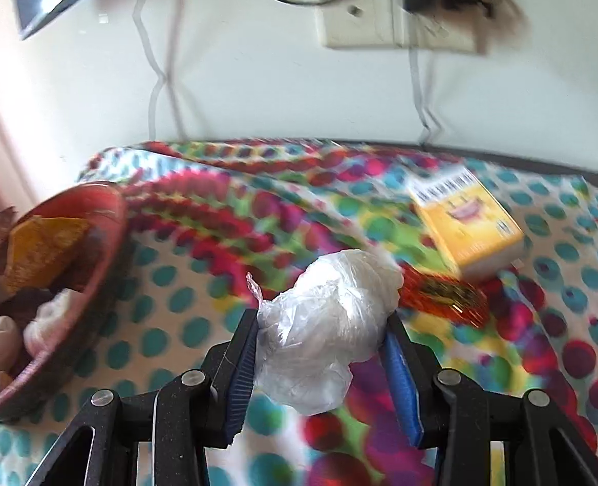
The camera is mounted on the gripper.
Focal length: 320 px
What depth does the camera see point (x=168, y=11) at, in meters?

Estimated at 0.323 meters.

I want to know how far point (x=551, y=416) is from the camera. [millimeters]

Around 50 millimeters.

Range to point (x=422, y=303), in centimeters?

Its depth is about 17.6 centimeters.

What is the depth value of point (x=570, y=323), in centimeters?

14.4 centimeters from the camera.

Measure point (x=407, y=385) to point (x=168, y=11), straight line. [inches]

19.2 inches or so.

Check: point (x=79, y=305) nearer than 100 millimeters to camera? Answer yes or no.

No.

